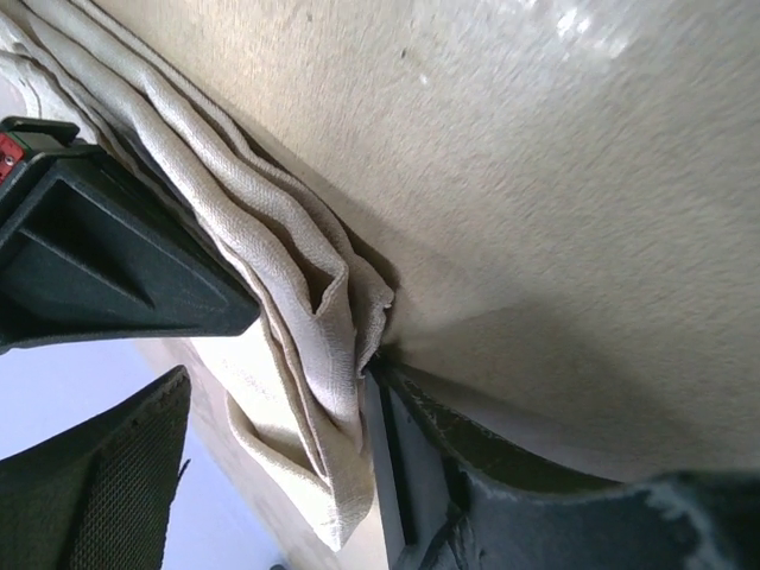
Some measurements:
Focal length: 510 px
The approach-axis offset between the TCP and the cloth at (90,80) is 92 mm.
Relative to the jaws, the side-to-side position of the cloth at (90,80) is 70 mm to the left.
